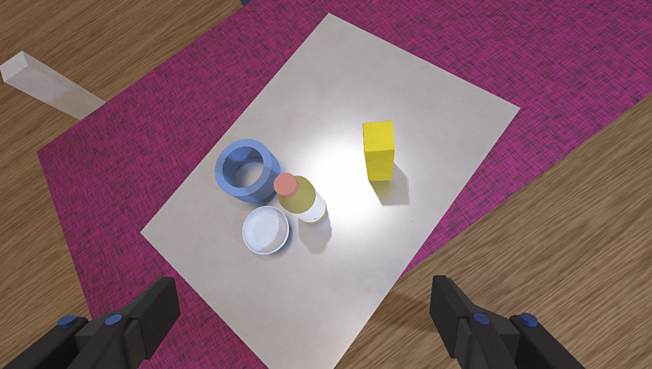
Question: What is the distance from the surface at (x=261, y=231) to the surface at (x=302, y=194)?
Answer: approx. 16.4 cm

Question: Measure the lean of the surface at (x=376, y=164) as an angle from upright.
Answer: approx. 0°

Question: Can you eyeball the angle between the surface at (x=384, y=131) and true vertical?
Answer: approx. 90°

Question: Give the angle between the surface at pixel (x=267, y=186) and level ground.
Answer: approx. 89°

